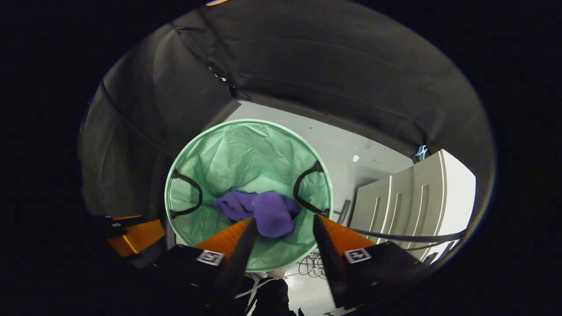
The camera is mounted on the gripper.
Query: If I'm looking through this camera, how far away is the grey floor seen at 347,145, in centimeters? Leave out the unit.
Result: 87.3
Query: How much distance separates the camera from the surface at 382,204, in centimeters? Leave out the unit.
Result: 39.5
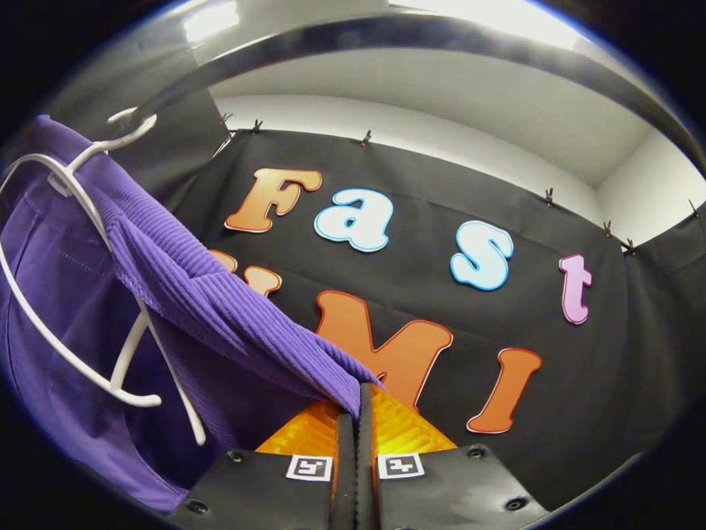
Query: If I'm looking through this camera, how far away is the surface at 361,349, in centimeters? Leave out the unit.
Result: 60.0
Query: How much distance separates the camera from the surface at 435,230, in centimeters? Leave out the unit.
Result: 75.3
